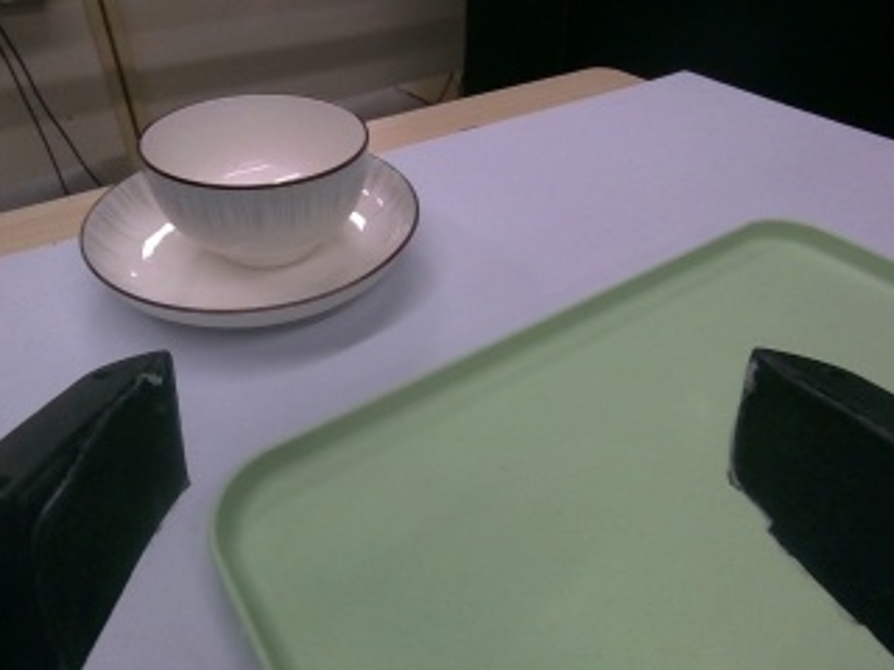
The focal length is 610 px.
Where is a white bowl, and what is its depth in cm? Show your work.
Location: (247, 202)
Edge pixels: (149, 181), (361, 181)
Apparent size = 361 - 149 = 212 px
True size: about 9.9 cm
Distance = focal length * true size / apparent size = 610 * 9.9 / 212 = 28.5 cm
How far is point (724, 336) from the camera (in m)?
0.301
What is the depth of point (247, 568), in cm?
20.7
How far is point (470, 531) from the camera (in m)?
0.219
